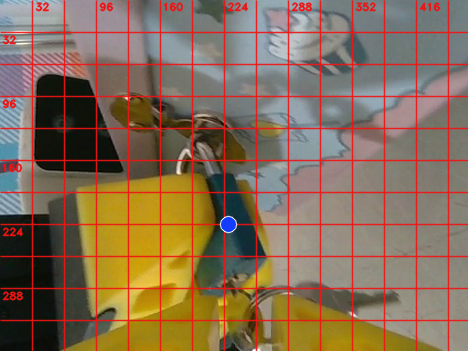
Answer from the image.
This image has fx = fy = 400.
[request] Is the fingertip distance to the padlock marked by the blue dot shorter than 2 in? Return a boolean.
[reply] True
